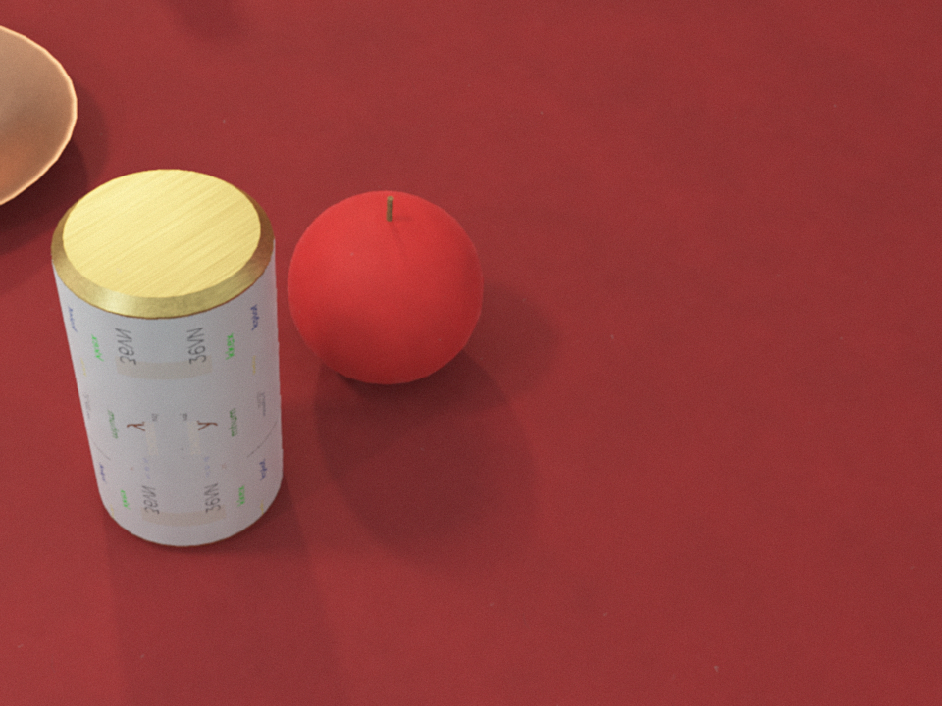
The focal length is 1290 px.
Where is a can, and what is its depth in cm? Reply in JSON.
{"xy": [175, 352], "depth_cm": 38.2}
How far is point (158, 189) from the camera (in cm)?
40.3
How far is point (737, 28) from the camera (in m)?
0.724
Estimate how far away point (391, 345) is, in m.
0.476
